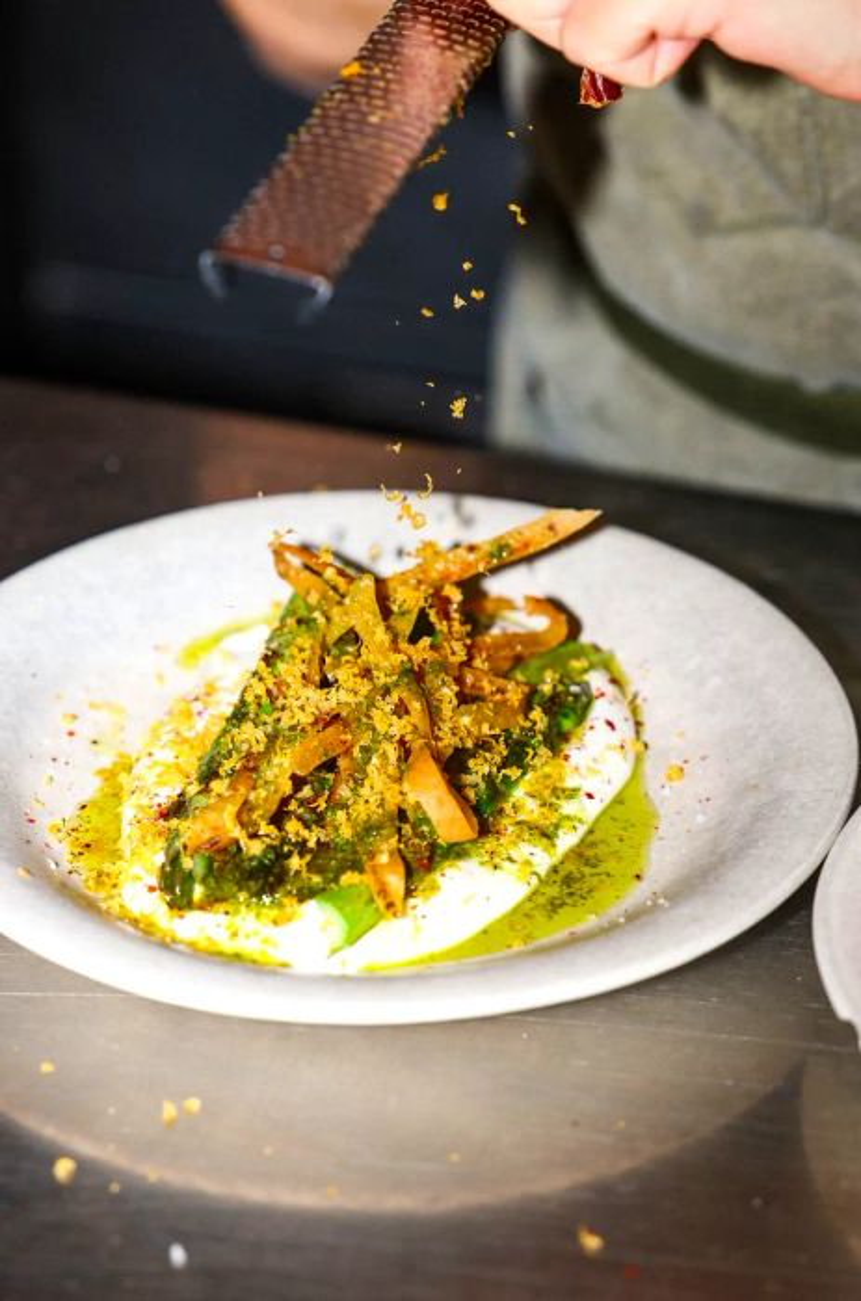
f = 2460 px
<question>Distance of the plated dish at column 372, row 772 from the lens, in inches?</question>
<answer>Maybe 26.9 inches.</answer>
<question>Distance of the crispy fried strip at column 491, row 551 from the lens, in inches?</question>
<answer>Maybe 30.2 inches.</answer>
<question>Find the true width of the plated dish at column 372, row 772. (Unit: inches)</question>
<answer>Probably around 6.4 inches.</answer>
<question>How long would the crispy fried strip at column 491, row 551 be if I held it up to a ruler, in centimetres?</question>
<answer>Roughly 7.1 centimetres.</answer>
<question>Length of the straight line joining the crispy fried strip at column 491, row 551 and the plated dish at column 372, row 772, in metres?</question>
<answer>Best guess: 0.111 metres.</answer>
